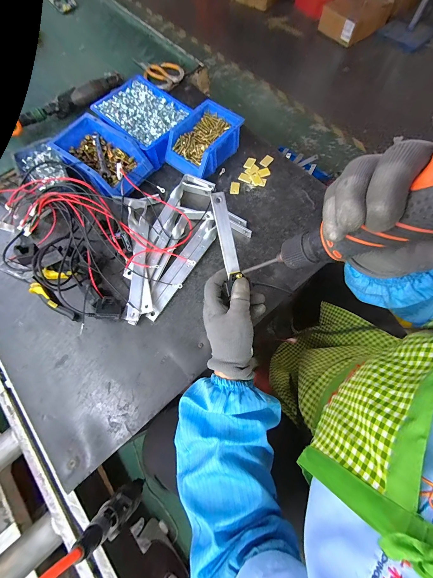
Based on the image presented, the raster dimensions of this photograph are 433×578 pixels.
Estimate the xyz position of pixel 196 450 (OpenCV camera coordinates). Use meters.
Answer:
(-0.025, 0.197, 0.297)

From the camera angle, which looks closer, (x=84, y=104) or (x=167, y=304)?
(x=167, y=304)

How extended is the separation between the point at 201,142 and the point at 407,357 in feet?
1.73

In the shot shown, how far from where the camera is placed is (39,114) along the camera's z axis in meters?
0.59

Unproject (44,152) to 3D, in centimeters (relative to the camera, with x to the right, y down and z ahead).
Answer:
(-37.8, -29.9, 53.4)

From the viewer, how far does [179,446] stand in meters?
0.31

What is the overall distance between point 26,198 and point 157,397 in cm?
46.2

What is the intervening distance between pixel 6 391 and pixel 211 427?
375 mm

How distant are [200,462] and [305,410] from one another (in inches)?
8.90

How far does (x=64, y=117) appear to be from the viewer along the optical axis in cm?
61.5

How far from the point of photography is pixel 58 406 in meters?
0.39

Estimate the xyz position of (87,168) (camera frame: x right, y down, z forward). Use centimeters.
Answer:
(-24.9, -23.2, 47.0)

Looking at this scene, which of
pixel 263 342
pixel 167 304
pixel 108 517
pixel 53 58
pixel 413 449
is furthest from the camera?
pixel 263 342

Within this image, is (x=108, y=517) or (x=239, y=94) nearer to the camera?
(x=108, y=517)

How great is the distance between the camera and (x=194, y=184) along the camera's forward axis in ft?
1.70

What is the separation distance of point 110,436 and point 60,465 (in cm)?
8.3

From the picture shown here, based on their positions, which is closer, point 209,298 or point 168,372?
point 209,298

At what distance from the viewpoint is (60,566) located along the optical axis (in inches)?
8.78

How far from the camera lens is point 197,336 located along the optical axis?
1.402 ft

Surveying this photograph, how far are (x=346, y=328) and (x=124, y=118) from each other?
707 millimetres

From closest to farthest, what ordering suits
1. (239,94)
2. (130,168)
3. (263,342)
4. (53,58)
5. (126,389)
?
(126,389) → (130,168) → (53,58) → (263,342) → (239,94)

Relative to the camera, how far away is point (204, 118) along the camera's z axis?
535 millimetres

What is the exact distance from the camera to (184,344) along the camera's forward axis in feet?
1.39
